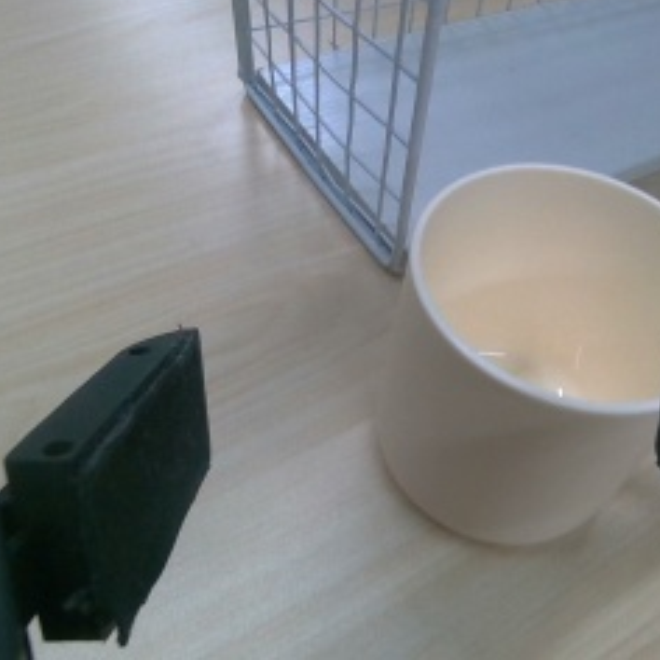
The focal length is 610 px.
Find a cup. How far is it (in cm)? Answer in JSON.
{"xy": [560, 269], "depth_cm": 20.0}
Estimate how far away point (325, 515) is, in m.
0.199
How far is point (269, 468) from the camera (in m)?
0.207
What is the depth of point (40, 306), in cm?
23.8
